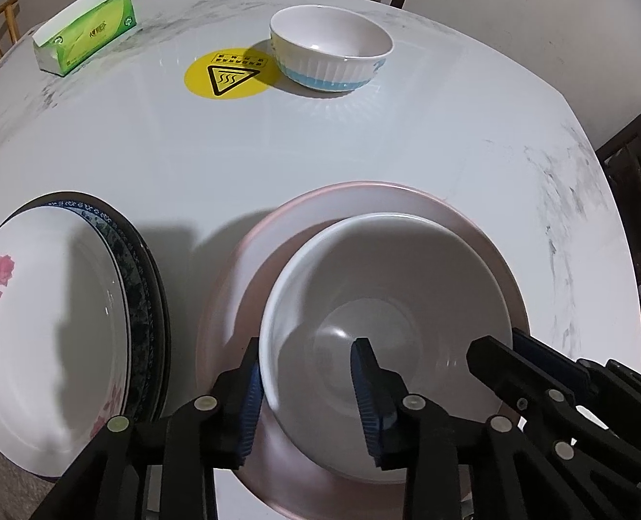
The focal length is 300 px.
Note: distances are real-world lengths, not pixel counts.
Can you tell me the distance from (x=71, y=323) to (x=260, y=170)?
176mm

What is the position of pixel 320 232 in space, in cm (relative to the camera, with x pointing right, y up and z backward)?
(0.0, 1.0, -11.4)

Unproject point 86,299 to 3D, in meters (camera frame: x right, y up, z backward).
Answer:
(-0.151, -0.024, -0.149)

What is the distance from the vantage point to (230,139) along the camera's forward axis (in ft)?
0.719

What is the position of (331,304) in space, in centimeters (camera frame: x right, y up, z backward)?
(0.5, -2.2, -14.5)

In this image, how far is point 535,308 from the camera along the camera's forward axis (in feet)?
0.744

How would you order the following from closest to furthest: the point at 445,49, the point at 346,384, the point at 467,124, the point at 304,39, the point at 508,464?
the point at 508,464 → the point at 346,384 → the point at 304,39 → the point at 467,124 → the point at 445,49

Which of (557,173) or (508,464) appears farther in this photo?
(557,173)

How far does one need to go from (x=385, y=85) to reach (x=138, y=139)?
0.255m

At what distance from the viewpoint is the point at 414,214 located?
0.427 ft

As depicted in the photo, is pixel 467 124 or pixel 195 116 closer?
pixel 195 116

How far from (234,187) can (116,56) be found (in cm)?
27.5

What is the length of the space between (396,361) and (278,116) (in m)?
0.213

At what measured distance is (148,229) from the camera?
183mm

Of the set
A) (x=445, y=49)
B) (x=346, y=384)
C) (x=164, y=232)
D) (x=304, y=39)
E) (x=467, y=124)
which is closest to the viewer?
(x=346, y=384)

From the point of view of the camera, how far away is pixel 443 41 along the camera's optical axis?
376 millimetres

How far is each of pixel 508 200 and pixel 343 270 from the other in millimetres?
236

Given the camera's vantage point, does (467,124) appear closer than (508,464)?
No

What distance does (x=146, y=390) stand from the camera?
0.125 metres

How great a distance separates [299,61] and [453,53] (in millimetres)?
332

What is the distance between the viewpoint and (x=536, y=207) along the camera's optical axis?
0.273 meters

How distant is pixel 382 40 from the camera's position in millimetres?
230

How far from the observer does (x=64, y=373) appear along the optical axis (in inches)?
5.14
